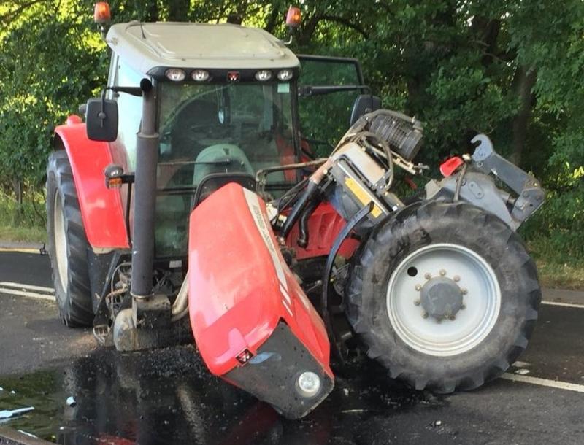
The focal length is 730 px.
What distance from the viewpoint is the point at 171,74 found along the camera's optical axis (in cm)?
446

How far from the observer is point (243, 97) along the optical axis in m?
4.73

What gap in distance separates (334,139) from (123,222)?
109 inches

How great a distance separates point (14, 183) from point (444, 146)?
9598mm

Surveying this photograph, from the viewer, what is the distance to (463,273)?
428 centimetres

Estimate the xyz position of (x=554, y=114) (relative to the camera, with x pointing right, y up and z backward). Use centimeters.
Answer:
(327, 135, -910)

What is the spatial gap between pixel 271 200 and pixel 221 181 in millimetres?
446

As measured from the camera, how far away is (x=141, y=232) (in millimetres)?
4371

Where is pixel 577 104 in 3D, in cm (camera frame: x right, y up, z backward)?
(294, 122, -754)

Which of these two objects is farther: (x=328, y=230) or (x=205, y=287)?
(x=328, y=230)

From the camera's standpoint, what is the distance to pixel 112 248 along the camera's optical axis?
16.0ft

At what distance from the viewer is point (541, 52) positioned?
744cm

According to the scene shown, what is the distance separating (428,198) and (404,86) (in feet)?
19.3

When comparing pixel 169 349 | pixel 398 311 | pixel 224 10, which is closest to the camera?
pixel 398 311

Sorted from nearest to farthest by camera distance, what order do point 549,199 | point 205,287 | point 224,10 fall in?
point 205,287
point 549,199
point 224,10

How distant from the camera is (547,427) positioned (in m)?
3.79

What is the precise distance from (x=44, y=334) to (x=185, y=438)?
2.62 m

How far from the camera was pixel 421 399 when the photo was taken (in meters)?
4.21

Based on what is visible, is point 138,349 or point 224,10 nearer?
point 138,349

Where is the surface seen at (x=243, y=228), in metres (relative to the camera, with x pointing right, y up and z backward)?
(-0.25, -0.03, -3.80)

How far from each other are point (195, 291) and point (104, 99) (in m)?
1.40

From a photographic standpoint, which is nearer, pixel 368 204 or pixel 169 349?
pixel 368 204

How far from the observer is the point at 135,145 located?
4.69 m
